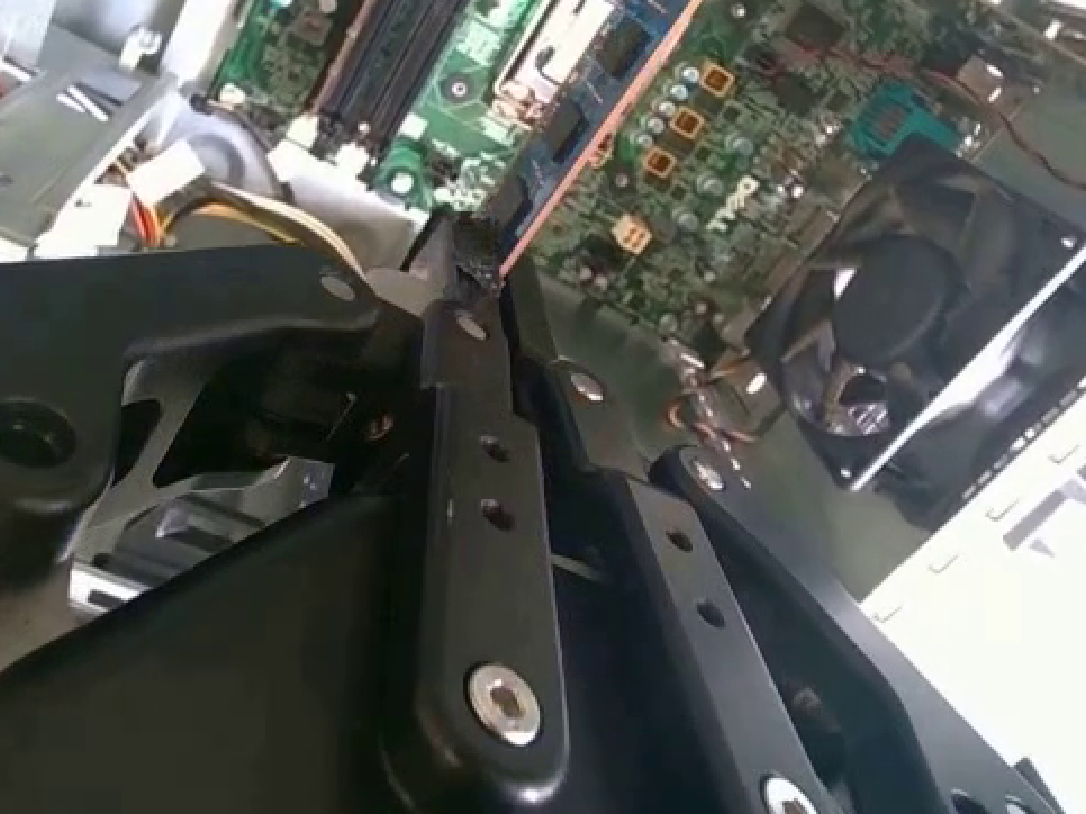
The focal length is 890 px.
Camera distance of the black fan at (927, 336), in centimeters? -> 25.3 centimeters
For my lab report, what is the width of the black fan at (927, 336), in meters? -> 0.091 meters
